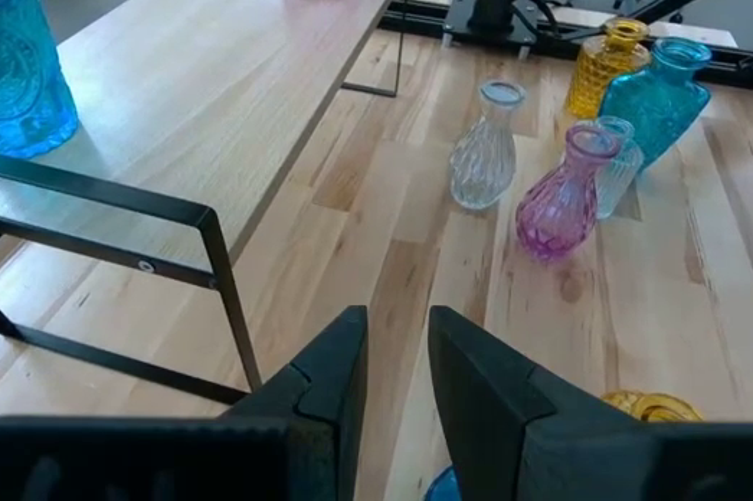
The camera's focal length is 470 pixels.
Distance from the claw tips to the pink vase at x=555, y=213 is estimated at 30 cm.
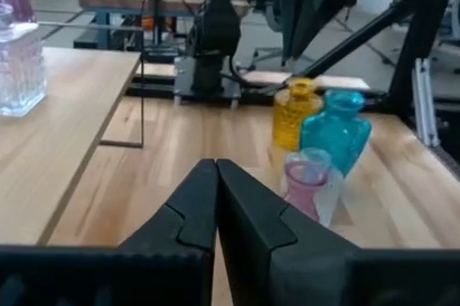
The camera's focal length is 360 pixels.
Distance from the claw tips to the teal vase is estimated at 37 cm.
